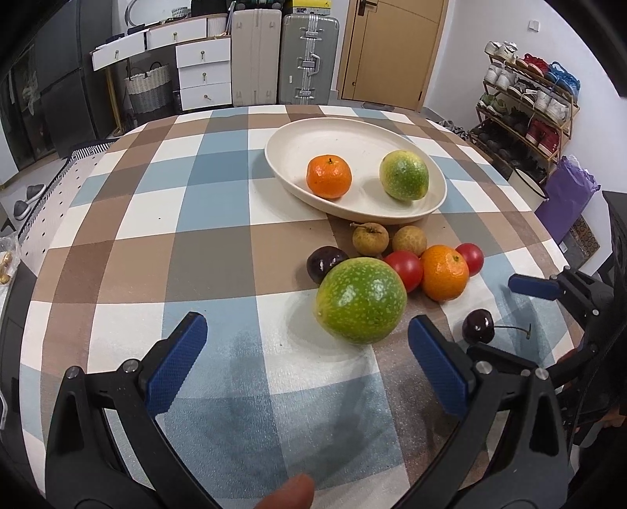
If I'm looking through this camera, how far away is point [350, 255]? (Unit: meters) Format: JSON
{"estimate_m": 0.214}
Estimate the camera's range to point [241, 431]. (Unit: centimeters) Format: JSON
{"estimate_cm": 11.4}
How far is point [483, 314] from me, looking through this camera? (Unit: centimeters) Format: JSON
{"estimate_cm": 14.6}
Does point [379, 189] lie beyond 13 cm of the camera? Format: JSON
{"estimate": true}
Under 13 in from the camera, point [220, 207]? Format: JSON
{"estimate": true}
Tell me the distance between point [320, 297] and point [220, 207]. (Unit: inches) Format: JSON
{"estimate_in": 6.1}
